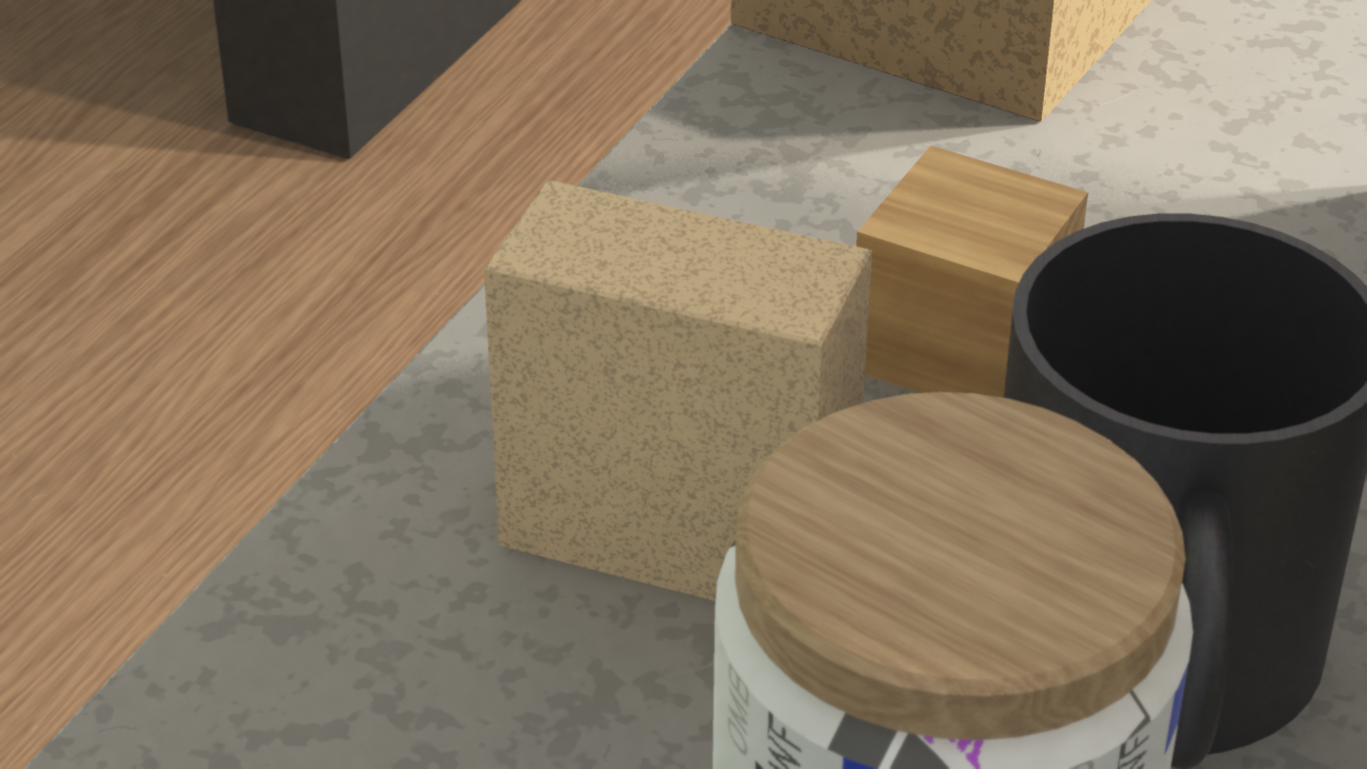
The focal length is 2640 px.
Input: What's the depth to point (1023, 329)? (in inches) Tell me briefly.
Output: It's 22.3 inches away.
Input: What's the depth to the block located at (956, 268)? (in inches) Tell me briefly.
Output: It's 26.3 inches away.
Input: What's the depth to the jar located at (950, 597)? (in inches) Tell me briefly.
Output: It's 18.5 inches away.
